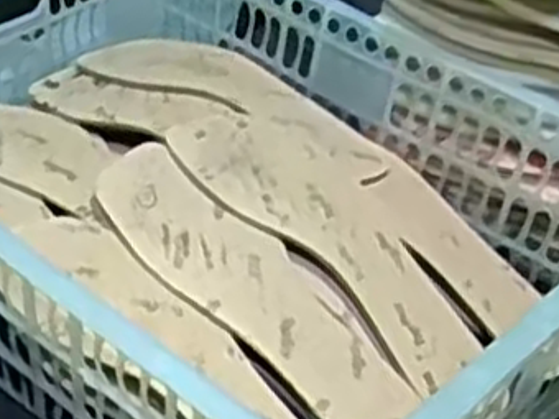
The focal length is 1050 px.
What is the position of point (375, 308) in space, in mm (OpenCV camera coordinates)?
(51, 53, 566)

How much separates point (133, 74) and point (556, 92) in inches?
10.61

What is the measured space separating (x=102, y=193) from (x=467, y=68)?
22.6 centimetres

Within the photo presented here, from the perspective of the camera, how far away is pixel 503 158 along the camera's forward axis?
2.109ft

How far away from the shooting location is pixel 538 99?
0.612 metres

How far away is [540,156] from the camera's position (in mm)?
627

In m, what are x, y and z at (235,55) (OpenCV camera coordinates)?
(-0.031, -0.105, 0.732)

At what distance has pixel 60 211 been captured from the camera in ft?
1.914

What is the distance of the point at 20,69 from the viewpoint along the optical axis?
730mm

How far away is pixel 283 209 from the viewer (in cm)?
58.6

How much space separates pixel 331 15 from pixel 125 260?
232 millimetres

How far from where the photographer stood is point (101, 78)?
0.715 m

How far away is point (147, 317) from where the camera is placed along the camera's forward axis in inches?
20.16

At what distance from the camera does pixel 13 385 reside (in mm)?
540

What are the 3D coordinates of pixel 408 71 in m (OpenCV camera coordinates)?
(0.076, -0.082, 0.652)

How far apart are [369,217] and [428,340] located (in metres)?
0.082

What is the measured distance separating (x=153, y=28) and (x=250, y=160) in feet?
0.728
